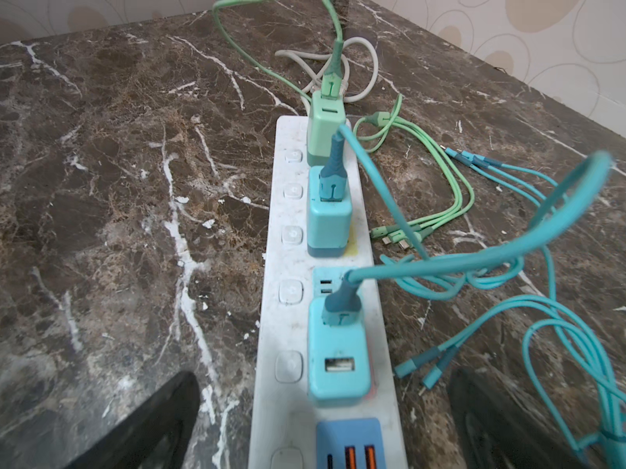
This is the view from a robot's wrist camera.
Input: From where this photo was taken, how far away is the blue USB panel near (349, 443)?
Options: 13.1 cm | 2.6 cm | 7.7 cm | 4.5 cm
Output: 13.1 cm
Input: So how far away from us is the mint green plug near (325, 125) in this picture?
Options: 55.1 cm | 19.8 cm | 33.0 cm
Output: 19.8 cm
Input: The teal plug near (328, 219) closer than 20 cm to the lens?
Options: Yes | No
Output: Yes
Input: Work out which of pixel (66, 392) and pixel (374, 103) is closer to the camera.
Options: pixel (66, 392) | pixel (374, 103)
Output: pixel (66, 392)
Input: What's the camera-distance offset of pixel (625, 263) beyond pixel (348, 336)?
Options: 9.6 cm | 20.9 cm | 4.4 cm
Output: 9.6 cm
Input: Length of the straight line joining the mint green plug near (325, 125) and the blue USB panel near (349, 443)?
Options: 28.2 cm | 18.7 cm
Output: 18.7 cm
Input: What is the distance between the camera and pixel (508, 409)?
Options: 7.1 cm | 14.3 cm | 3.6 cm | 28.6 cm
Output: 7.1 cm
Input: How far would I have to move to get from the teal plug near (328, 219) to pixel (508, 409) in a straight line?
Options: 6.2 cm | 11.5 cm
Output: 11.5 cm
